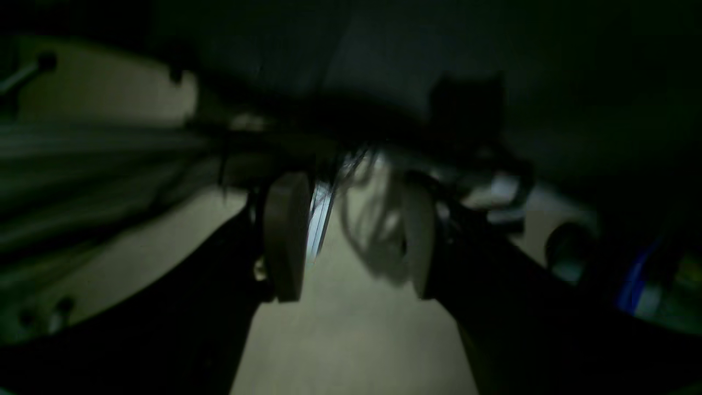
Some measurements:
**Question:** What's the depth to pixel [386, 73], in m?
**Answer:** Relative to the camera, pixel [386, 73] sits at a depth of 0.194 meters.

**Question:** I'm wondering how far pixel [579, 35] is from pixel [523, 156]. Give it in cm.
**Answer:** The Euclidean distance from pixel [523, 156] to pixel [579, 35] measures 7.4 centimeters.

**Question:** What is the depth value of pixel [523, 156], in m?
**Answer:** Pixel [523, 156] has a depth from the camera of 0.193 meters.

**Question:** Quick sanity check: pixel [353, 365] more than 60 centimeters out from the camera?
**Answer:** No

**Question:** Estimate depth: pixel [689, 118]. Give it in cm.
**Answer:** Pixel [689, 118] sits 17.3 centimeters from the camera.

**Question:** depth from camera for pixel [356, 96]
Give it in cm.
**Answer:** The estimated depth of pixel [356, 96] from the camera is 20.1 centimeters.

